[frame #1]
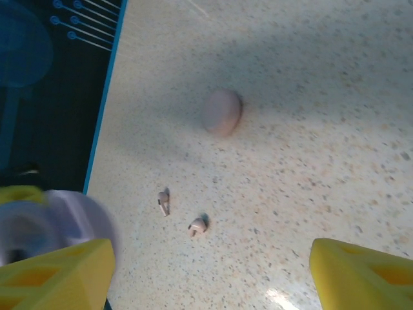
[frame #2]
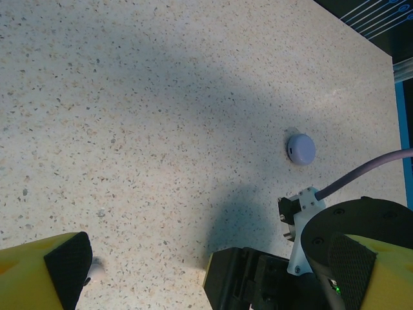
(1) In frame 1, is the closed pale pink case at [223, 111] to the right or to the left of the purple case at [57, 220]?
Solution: right
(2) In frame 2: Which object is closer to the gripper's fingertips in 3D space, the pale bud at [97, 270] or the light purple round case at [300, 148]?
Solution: pale bud
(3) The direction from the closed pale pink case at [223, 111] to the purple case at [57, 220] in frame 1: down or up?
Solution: down
